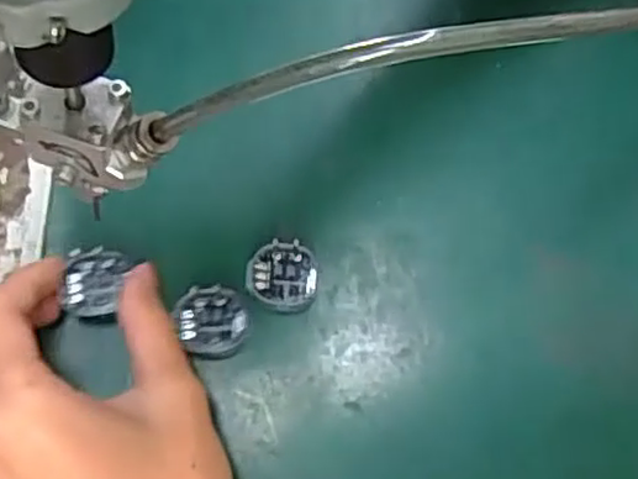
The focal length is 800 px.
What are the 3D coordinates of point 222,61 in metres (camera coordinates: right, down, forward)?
(-0.044, -0.081, 0.365)

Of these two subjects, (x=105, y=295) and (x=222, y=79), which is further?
(x=222, y=79)

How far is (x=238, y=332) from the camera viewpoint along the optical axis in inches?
12.46

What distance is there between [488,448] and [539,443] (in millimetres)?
21

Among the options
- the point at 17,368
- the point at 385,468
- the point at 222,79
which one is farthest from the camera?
the point at 222,79

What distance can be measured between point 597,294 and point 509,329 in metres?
0.041

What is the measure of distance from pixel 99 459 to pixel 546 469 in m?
0.170

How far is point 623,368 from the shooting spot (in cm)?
32.1

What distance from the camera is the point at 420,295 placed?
0.327 meters

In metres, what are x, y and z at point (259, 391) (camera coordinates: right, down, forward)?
(-0.023, 0.059, 0.312)

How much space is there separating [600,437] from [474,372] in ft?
0.181

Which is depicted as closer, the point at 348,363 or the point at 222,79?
the point at 348,363

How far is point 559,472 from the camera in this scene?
30.9cm

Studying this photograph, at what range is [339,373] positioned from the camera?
31.7 cm

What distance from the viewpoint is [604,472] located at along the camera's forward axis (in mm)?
308

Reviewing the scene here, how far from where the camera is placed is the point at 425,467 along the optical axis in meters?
0.309

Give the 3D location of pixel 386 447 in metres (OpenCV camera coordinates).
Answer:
(0.026, 0.081, 0.310)

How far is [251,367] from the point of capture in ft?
1.032

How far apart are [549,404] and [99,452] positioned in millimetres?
174

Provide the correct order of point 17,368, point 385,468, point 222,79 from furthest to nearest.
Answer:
point 222,79 → point 385,468 → point 17,368

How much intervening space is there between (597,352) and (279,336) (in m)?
0.130

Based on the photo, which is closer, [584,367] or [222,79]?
[584,367]

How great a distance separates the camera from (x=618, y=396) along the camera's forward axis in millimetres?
318
